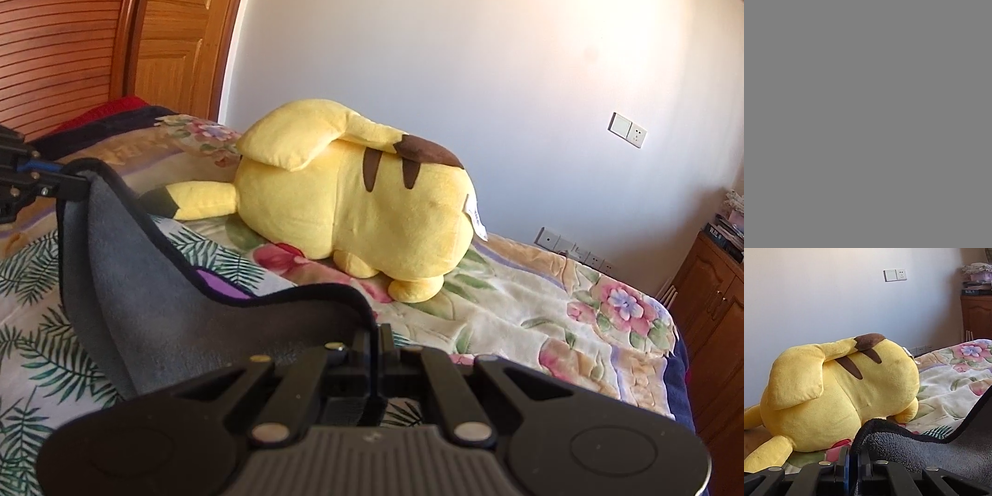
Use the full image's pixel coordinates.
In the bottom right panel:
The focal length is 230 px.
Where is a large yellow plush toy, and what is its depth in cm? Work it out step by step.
Location: (840, 398)
Opposite edges: (801, 345), (836, 444)
Apparent span = √((836 − 801)² + (444 − 345)²) = 105 px
Actual span ≈ 22.4 cm
Depth = focal length × actual span ÷ apparent span = 230 × 22.4 ÷ 105 = 49.1 cm
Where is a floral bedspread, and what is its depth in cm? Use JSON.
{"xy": [955, 376], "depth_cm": 71.8}
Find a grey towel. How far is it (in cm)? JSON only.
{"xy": [976, 441], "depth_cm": 20.9}
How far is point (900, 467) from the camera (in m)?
0.097
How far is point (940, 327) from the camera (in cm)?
164.8
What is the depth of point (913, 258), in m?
1.400
